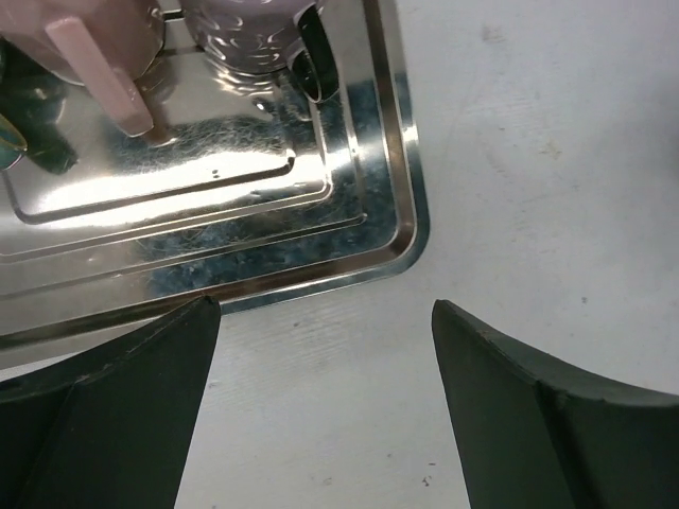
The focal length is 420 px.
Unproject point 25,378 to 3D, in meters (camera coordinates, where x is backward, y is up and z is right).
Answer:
(-0.077, -0.022, -0.059)

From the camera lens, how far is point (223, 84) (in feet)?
0.89

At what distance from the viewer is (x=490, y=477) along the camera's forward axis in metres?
0.09

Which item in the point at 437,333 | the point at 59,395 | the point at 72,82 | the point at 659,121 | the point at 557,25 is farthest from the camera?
the point at 659,121

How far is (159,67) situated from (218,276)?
13.9 centimetres

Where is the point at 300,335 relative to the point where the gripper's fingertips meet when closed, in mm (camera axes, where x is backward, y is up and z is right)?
(-154, -38, -23)

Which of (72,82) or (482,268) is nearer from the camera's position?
(72,82)

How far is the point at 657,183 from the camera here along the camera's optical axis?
342 mm

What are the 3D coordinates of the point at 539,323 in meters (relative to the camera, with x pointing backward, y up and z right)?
(-0.339, -0.052, 0.162)

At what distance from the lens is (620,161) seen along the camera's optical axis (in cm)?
33.3

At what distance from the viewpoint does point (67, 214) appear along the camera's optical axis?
10.36 inches

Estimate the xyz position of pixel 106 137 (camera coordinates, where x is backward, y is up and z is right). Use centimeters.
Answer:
(-26.2, 7.8, -14.8)

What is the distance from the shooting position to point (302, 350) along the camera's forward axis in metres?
0.30

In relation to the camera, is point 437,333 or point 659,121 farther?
point 659,121

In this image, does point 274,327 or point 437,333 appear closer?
point 437,333

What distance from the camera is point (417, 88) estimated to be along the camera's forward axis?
11.62 inches

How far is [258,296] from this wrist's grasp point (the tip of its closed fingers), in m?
0.15

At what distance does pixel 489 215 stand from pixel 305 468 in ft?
0.78

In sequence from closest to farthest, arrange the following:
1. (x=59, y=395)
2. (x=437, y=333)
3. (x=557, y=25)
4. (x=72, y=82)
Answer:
(x=59, y=395), (x=437, y=333), (x=72, y=82), (x=557, y=25)

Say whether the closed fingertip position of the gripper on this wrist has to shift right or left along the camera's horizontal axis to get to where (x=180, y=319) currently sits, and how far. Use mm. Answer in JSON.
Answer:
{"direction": "left", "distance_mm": 40}

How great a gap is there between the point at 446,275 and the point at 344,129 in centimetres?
13.1

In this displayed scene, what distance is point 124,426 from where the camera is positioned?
0.09m

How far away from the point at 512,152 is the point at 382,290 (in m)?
0.14

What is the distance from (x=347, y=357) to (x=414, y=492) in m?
0.13

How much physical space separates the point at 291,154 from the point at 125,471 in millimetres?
229

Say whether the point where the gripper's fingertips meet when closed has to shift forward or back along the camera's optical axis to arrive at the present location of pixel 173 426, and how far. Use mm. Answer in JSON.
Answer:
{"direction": "back", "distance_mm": 38}

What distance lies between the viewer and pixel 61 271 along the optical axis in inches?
10.48
